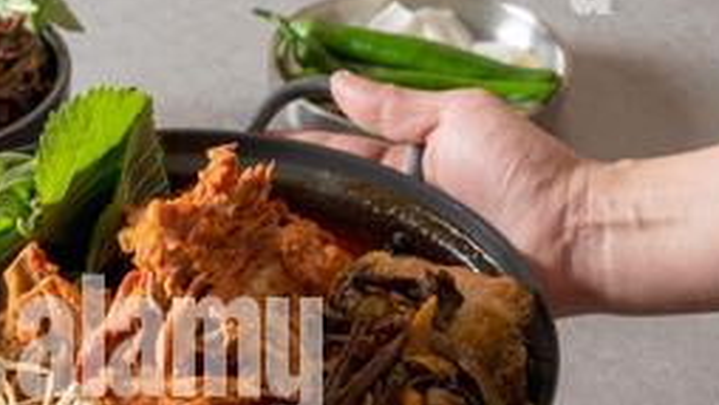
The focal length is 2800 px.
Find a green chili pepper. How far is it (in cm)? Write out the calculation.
Pixel: (400, 52)
Edges: (256, 12), (556, 83)
Span in the image = √((556 − 256)² + (83 − 12)²) = 308 px
Physical span ≈ 15.3 cm
Depth = focal length × physical span ÷ span in the image = 2800 × 15.3 ÷ 308 = 139.1 cm
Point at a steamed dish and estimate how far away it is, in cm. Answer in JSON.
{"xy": [125, 372], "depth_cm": 101.4}
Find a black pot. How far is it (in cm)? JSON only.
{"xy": [332, 205], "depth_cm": 111.6}
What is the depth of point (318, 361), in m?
1.022
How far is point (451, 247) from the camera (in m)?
1.094
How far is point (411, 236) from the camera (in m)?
1.102
